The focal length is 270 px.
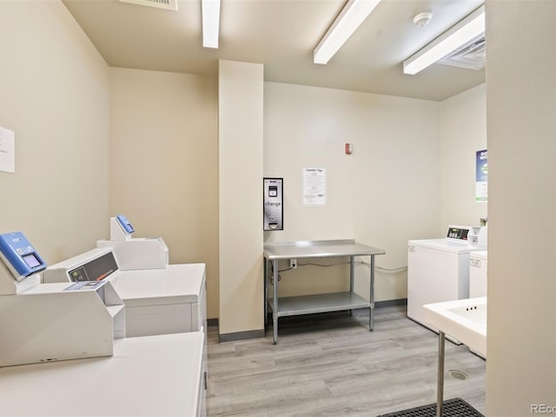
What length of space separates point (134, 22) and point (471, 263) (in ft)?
11.3

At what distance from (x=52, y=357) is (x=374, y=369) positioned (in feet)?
6.90

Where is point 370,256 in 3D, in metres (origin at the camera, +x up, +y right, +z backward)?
(-0.55, 1.05, -3.06)

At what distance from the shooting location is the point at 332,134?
3.24 metres

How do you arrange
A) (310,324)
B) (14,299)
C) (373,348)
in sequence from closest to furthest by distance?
(14,299) → (373,348) → (310,324)

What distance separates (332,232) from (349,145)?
1078mm

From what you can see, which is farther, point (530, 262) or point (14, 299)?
point (14, 299)

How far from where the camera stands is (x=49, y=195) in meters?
1.66

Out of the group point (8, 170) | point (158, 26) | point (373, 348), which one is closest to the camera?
point (8, 170)

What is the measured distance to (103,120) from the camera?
2.49 metres

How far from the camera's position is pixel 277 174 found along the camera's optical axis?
306 centimetres

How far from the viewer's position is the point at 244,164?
265 cm

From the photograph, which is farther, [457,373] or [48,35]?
[457,373]

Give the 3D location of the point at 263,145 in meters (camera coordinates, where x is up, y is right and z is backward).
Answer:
(0.71, -0.16, -3.03)

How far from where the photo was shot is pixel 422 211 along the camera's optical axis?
3570 millimetres

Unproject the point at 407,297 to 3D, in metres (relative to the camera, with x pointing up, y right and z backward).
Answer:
(-1.09, 1.59, -3.30)

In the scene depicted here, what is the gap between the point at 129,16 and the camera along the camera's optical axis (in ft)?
6.33

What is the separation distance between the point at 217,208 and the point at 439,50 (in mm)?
2455

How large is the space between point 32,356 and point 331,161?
295 cm

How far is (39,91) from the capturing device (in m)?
1.57

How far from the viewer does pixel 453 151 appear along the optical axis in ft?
11.2

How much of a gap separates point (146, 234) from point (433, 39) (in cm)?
311

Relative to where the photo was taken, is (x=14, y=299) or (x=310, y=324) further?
(x=310, y=324)
